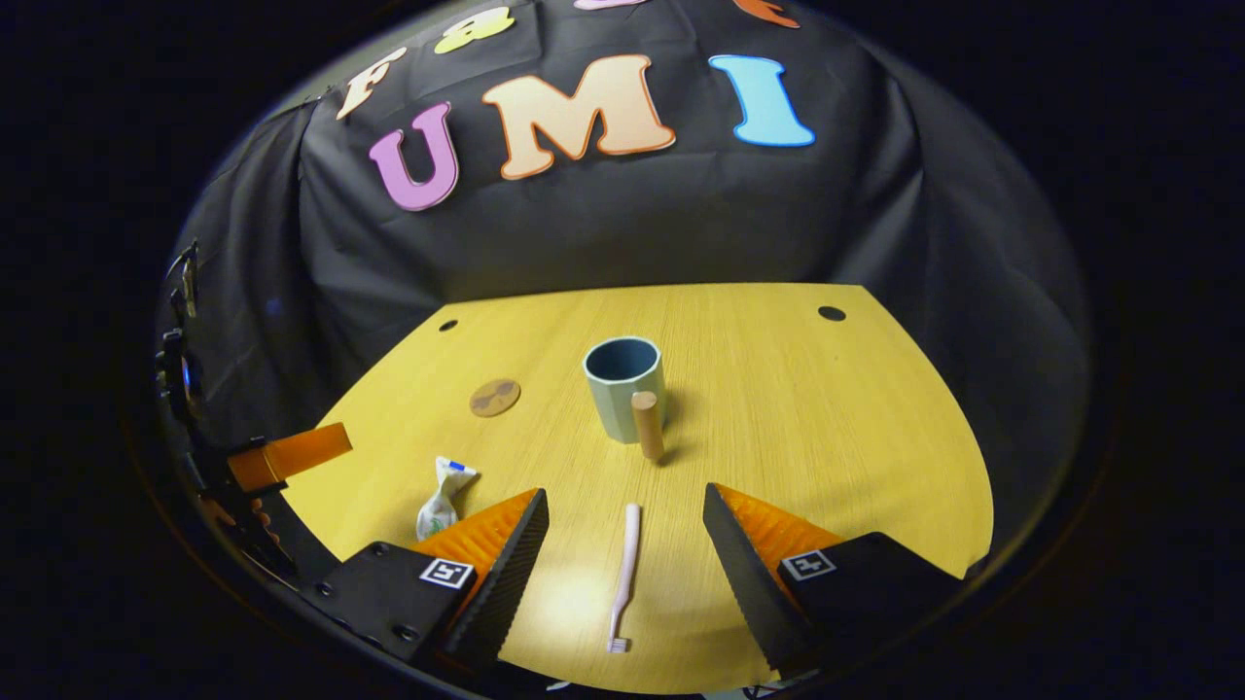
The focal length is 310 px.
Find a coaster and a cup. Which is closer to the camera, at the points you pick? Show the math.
Coaster: at (495, 396), depth ≈ 43.2 cm
Cup: at (624, 388), depth ≈ 27.6 cm
Comparison: 27.6 < 43.2
Closer to the camera: cup
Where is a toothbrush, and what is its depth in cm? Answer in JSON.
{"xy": [624, 577], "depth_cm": 19.3}
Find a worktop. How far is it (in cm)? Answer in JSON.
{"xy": [826, 437], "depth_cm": 27.0}
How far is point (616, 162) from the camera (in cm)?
51.1
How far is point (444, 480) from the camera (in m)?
0.261
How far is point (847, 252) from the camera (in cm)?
52.9
